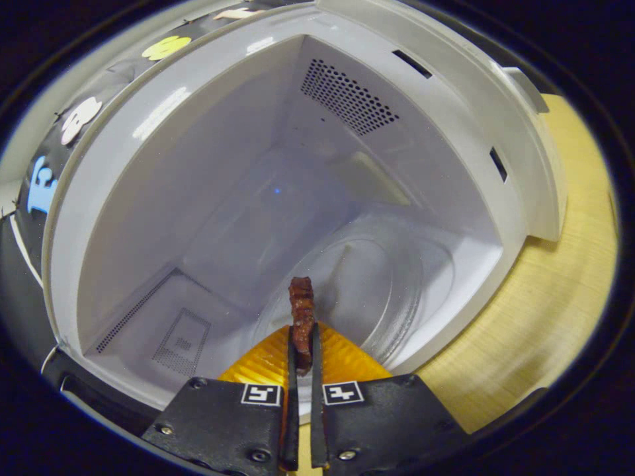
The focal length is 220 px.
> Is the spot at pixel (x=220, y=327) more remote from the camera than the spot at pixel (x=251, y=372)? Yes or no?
Yes.
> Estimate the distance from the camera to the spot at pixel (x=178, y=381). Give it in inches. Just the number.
5.4
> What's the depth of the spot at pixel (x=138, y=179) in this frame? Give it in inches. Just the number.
3.5
